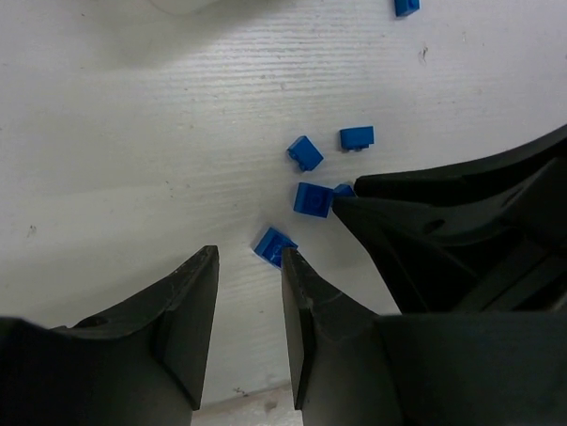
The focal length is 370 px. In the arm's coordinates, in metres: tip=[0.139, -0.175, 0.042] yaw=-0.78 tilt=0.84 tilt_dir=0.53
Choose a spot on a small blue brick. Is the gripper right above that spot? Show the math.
Small blue brick: pixel (269, 249)
Where the gripper would land: (236, 238)
Gap right in the picture ≈ 0.017 m
Gap up in the picture ≈ -0.006 m
Picture right, in the arm's axes = (cos(yaw), sin(yaw)) = (cos(-0.78), sin(-0.78)) = (0.711, -0.703)
Picture up, in the arm's axes = (-sin(yaw), cos(yaw)) = (0.703, 0.711)
Move = gap right × picture right + gap up × picture up = 0.017 × (0.711, -0.703) + (-0.006) × (0.703, 0.711) = (0.008, -0.016) m
New position = tip + move = (0.139, -0.175) + (0.008, -0.016) = (0.147, -0.191) m
Distance to move = √(0.008² + (-0.016)²) = 0.018 m
Lined up (within 0.02 m)? 0.018 < 0.02, so yes
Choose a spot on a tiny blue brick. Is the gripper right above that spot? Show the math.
Tiny blue brick: pixel (302, 151)
Where the gripper would land: (236, 238)
Gap right in the picture ≈ 0.034 m
Gap up in the picture ≈ 0.044 m
Picture right, in the arm's axes = (cos(yaw), sin(yaw)) = (cos(-0.78), sin(-0.78)) = (0.711, -0.703)
Picture up, in the arm's axes = (-sin(yaw), cos(yaw)) = (0.703, 0.711)
Move = gap right × picture right + gap up × picture up = 0.034 × (0.711, -0.703) + 0.044 × (0.703, 0.711) = (0.055, 0.007) m
New position = tip + move = (0.139, -0.175) + (0.055, 0.007) = (0.194, -0.168) m
Distance to move = √(0.055² + 0.007²) = 0.055 m
Lined up (within 0.02 m)? 0.055 ≥ 0.02, so no
